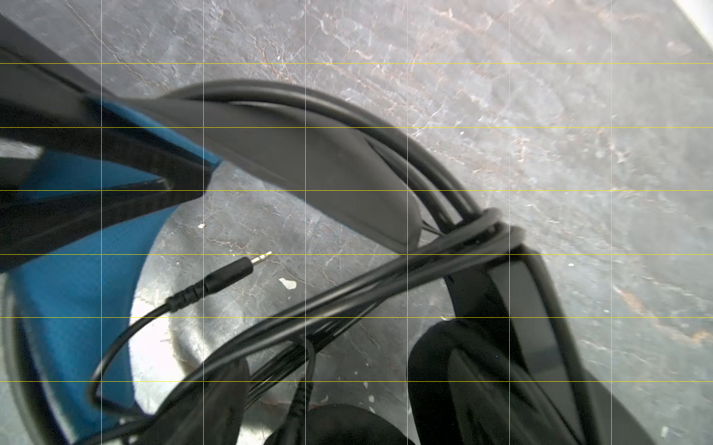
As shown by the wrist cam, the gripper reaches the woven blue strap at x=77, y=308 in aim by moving up.
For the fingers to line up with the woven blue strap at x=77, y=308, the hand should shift 3.8 inches to the left.
